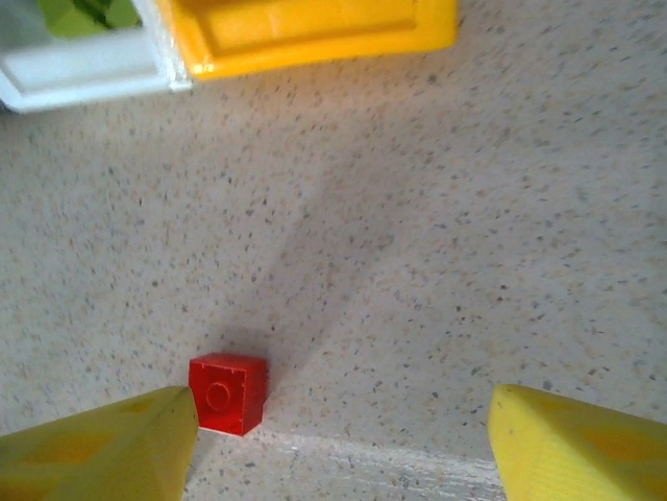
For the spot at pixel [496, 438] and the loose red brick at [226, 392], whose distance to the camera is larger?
the loose red brick at [226, 392]
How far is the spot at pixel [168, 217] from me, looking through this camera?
229 millimetres
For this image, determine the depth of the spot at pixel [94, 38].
192 millimetres
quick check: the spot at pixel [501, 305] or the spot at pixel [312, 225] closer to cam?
the spot at pixel [501, 305]
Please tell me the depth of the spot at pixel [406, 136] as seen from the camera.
191 millimetres
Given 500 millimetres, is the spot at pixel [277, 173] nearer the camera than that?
yes
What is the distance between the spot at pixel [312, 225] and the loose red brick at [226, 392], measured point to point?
89 millimetres
